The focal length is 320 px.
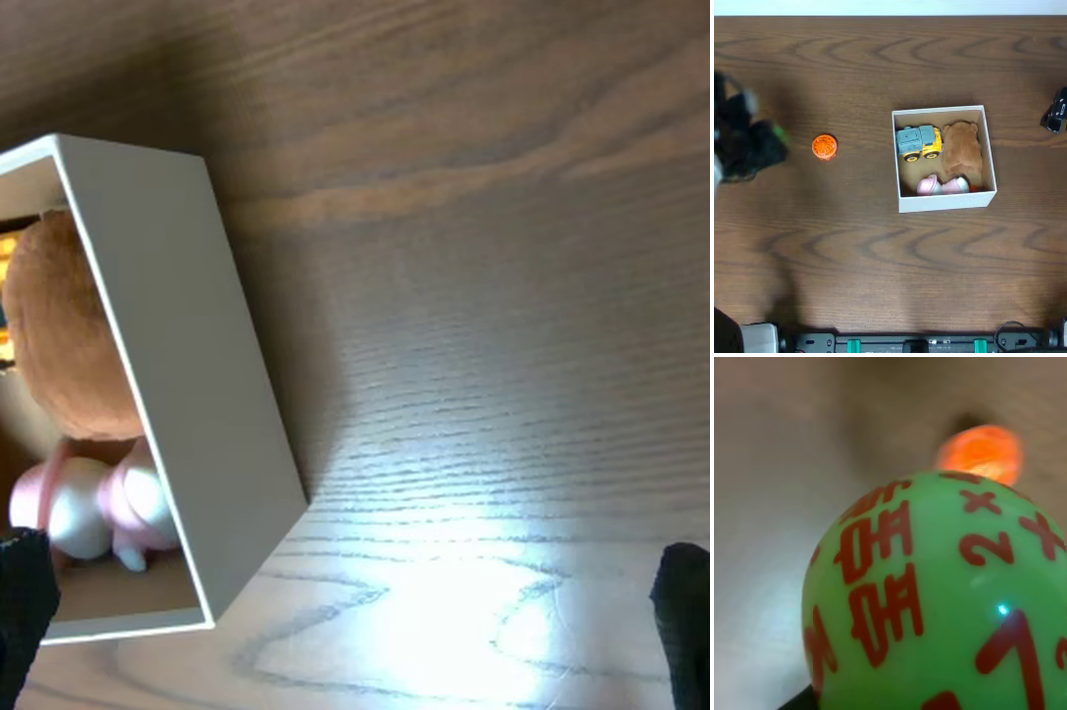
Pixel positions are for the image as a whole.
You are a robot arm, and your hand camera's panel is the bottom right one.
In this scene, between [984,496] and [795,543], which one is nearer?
[984,496]

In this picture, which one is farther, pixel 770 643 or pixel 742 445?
pixel 770 643

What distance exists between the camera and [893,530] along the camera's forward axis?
0.212 ft

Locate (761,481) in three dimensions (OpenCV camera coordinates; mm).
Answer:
(-87, -35, 235)

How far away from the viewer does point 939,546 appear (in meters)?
0.059

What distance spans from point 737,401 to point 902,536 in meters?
0.208

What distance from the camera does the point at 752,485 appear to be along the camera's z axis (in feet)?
0.769

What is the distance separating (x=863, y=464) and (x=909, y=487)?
173 mm

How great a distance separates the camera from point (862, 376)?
0.229 m

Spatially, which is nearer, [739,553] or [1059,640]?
[1059,640]

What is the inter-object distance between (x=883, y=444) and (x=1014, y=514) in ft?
0.613

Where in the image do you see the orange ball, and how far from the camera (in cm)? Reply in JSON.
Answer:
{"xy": [979, 450], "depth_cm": 22.5}

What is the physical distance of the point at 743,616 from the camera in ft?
0.821

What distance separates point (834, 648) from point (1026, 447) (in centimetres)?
24.8

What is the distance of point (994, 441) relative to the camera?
0.737ft

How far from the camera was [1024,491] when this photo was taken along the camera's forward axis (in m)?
0.262

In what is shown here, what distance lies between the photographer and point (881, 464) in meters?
0.243

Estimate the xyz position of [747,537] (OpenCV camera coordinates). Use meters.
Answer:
(-0.098, 0.003, 0.240)
